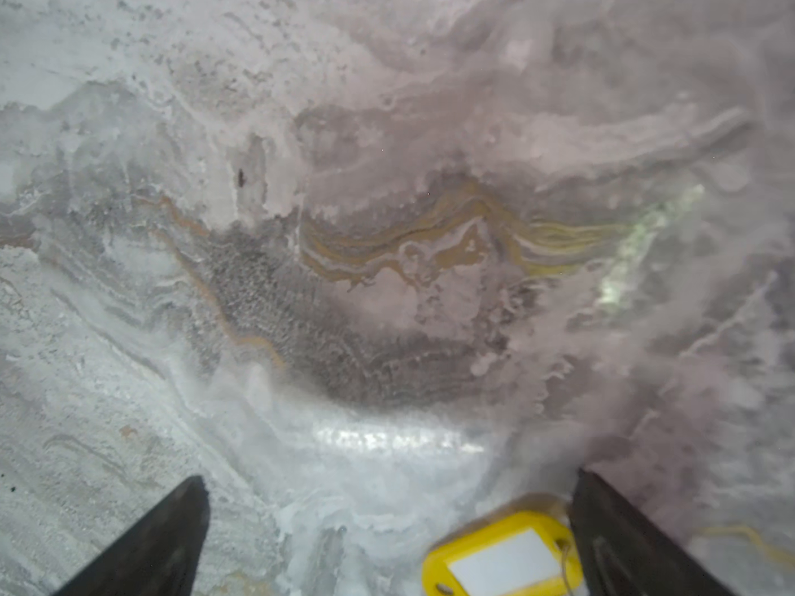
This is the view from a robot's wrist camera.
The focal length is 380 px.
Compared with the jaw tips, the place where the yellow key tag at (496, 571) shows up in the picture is lower.
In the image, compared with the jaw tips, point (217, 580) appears lower.
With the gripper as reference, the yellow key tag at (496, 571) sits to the right.
